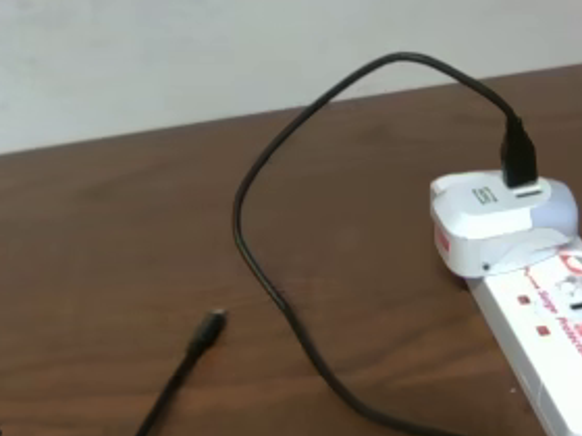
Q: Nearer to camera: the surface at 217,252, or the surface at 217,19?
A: surface at 217,252
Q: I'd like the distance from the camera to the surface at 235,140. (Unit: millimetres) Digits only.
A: 571
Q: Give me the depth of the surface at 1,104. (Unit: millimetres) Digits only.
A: 595
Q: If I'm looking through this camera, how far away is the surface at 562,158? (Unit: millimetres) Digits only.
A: 472
